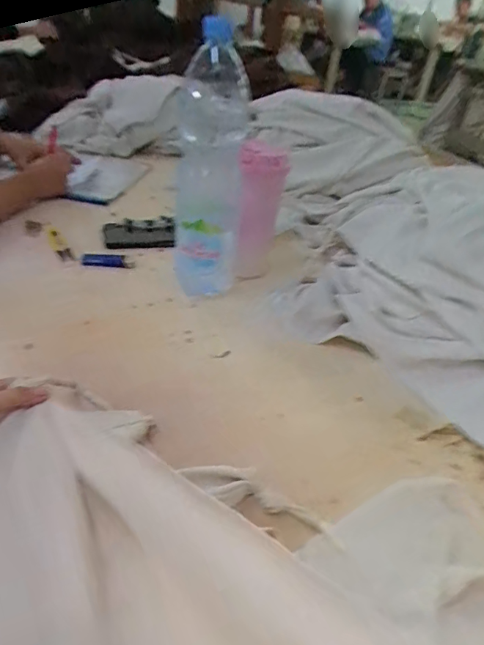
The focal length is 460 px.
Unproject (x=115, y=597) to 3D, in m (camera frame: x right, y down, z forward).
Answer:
(-0.086, 0.186, 0.314)

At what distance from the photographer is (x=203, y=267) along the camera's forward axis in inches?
24.85

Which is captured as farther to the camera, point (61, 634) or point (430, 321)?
point (430, 321)

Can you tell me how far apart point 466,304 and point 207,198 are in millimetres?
351

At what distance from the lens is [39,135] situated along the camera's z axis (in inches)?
39.62

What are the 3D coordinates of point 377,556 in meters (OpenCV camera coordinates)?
(0.107, 0.185, 0.366)

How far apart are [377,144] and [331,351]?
561 millimetres

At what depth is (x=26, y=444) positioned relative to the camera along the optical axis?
0.38m

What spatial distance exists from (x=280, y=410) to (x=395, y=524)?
0.17 metres

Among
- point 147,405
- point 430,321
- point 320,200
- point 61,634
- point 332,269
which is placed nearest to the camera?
point 61,634

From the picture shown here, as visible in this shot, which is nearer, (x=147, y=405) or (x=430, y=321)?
(x=147, y=405)

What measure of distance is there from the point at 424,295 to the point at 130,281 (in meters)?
0.41

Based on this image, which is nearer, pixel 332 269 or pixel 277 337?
pixel 277 337

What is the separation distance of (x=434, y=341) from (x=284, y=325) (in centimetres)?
18.4

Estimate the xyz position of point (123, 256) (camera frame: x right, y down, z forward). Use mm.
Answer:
(-184, -102, 722)

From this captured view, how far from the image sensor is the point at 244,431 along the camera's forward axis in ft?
1.62

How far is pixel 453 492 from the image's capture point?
428 mm

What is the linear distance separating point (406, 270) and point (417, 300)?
0.04 meters

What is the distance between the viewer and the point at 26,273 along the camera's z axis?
0.70 metres

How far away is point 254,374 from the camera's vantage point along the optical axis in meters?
0.56

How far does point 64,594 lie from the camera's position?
1.029 feet

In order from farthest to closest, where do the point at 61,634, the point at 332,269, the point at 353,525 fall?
the point at 332,269
the point at 353,525
the point at 61,634

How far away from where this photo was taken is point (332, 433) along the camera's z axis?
1.631 feet
